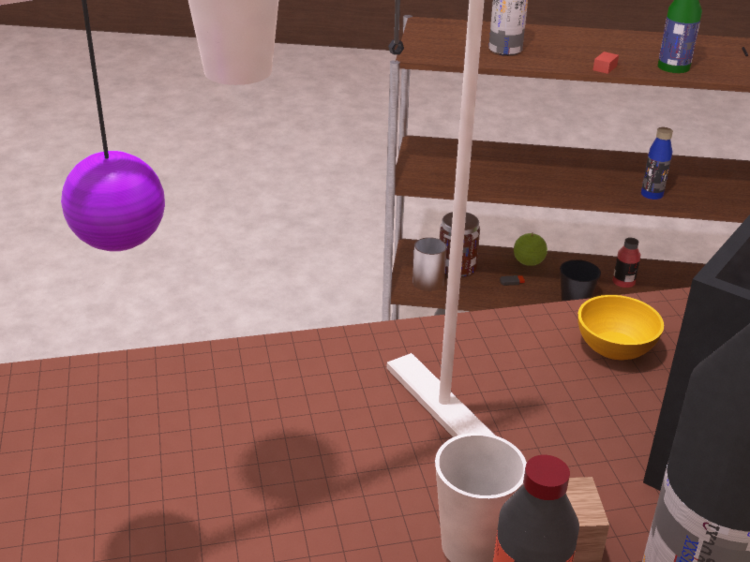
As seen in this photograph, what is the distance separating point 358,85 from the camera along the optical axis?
12.552 ft

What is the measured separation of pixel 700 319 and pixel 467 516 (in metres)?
0.238

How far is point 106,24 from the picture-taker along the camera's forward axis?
13.895 ft

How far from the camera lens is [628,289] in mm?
2191

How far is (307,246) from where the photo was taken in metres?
2.843

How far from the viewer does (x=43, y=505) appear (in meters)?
0.845

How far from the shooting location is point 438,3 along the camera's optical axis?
4006mm

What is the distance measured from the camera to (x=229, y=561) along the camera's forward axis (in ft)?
2.622

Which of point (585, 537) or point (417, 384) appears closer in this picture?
point (585, 537)

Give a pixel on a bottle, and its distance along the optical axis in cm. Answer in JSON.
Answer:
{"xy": [538, 516], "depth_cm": 66.6}

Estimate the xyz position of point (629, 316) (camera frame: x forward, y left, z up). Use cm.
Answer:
(106.1, -27.4, -3.8)

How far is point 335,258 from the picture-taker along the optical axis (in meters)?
2.792

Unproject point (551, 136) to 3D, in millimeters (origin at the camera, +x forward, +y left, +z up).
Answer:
(3489, -626, 513)

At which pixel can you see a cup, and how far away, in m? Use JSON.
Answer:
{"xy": [480, 476], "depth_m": 0.811}

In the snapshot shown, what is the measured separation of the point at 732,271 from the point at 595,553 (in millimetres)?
255

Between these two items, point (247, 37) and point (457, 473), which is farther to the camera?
point (457, 473)

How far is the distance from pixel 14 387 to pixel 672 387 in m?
0.622

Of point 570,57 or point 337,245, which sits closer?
point 570,57

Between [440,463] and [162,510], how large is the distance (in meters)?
0.248
